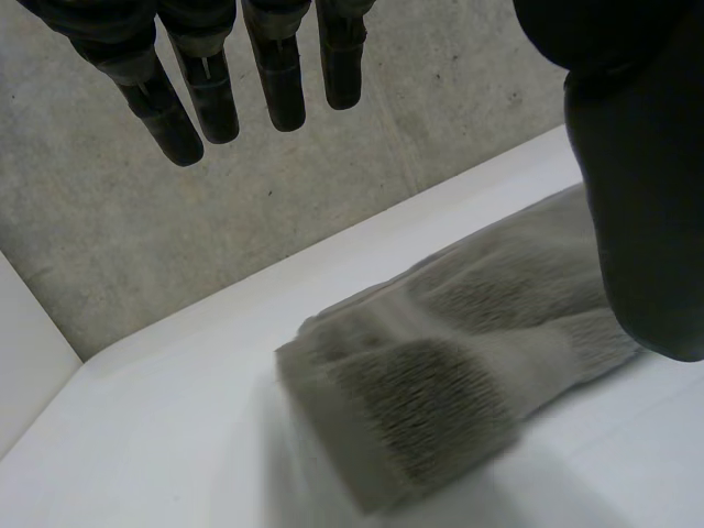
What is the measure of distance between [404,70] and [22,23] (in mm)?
498

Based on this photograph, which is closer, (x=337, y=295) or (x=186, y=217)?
(x=337, y=295)

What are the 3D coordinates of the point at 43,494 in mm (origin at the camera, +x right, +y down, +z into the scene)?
(-233, 171, 322)

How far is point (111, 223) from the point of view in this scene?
0.604 m

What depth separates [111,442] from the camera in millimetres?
352

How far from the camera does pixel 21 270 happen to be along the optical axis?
591 millimetres

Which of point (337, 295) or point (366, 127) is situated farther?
point (366, 127)

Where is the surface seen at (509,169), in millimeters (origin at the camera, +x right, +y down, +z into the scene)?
(225, -140, 618)

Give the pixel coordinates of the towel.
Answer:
(440, 385)

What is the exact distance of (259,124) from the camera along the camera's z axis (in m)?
0.618

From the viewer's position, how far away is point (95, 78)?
0.560 m

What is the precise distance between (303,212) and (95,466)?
425 mm

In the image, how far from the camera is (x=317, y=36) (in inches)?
23.93

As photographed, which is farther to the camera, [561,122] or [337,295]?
[561,122]

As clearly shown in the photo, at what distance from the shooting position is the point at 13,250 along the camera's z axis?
0.584 meters

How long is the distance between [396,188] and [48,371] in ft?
1.778

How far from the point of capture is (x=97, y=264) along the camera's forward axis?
0.611 meters

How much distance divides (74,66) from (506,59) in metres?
0.618
